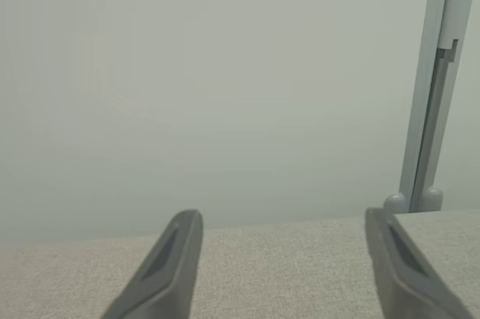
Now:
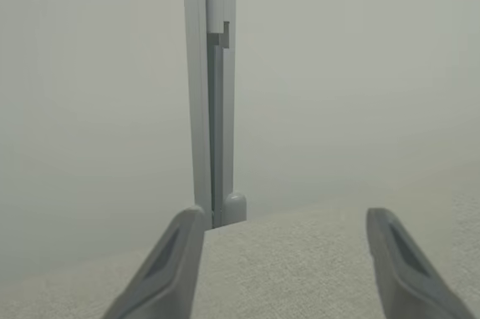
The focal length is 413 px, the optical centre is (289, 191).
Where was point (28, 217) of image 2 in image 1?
[280, 182]
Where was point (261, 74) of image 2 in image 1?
[478, 86]
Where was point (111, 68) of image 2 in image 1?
[358, 76]
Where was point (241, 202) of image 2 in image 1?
[438, 196]
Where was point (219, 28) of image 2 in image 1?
[448, 45]
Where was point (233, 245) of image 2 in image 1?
[451, 224]
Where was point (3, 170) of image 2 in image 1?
[272, 146]
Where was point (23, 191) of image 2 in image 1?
[281, 162]
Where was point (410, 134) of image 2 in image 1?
out of view
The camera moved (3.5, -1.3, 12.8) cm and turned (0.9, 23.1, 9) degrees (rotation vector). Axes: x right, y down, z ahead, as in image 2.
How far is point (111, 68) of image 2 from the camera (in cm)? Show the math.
Same point in image 1: (358, 76)
Lens distortion: small
Corrected for the turn = (358, 76) rotated by (-0.9, -23.1, -9) degrees = (171, 84)
Disparity in x = 171 - 111 = 60 px
Pixels from centre = 171 - 289 = -118 px
Depth = (focal length * move right - pixels from centre * move ahead) / disparity = (413 * 3.5 - (-118) * 12.8) / 60 = (1445.5 - (-1510.4)) / 60 = 2955.9 / 60 = 49.3 cm
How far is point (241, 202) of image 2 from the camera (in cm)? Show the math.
Same point in image 1: (438, 196)
Lens distortion: small
Corrected for the turn = (438, 196) rotated by (-0.9, -23.1, -9) degrees = (266, 193)
Disparity in x = 266 - 241 = 25 px
Pixels from centre = 266 - 289 = -23 px
Depth = (focal length * move right - pixels from centre * move ahead) / disparity = (413 * 3.5 - (-23) * 12.8) / 25 = (1445.5 - (-294.4)) / 25 = 1739.9 / 25 = 69.6 cm
